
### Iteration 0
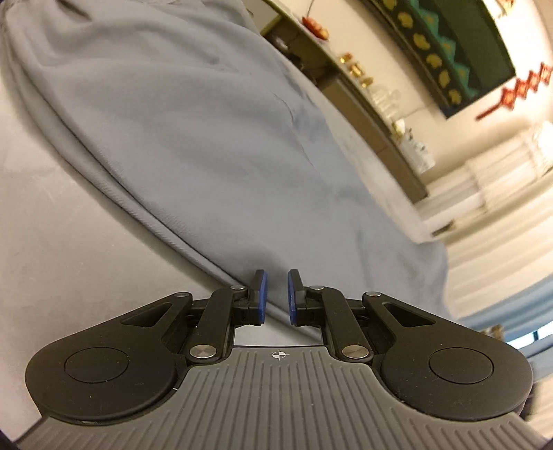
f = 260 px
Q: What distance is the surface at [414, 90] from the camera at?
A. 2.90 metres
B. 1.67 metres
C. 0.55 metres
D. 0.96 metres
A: B
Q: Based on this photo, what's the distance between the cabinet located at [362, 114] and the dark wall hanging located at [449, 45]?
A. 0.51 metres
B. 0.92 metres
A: B

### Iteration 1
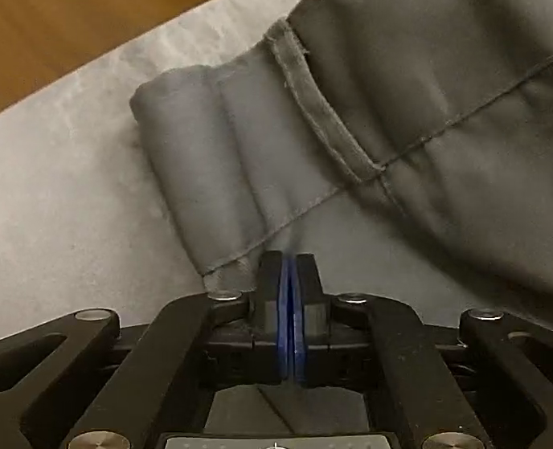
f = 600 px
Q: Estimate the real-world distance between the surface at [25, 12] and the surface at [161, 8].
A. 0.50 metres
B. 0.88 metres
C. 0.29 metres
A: C
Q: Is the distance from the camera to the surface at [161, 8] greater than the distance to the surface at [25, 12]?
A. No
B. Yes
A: B
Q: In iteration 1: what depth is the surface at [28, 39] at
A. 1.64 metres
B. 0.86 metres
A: B
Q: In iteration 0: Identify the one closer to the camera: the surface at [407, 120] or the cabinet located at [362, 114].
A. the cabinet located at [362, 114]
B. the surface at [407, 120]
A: A
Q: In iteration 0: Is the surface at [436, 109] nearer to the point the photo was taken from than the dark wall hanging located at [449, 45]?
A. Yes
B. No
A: B
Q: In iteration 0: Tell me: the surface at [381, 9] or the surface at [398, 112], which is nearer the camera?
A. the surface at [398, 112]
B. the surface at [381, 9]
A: B
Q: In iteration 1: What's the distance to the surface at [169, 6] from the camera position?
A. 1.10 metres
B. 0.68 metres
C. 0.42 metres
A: A
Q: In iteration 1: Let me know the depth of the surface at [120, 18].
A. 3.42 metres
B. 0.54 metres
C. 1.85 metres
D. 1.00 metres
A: D
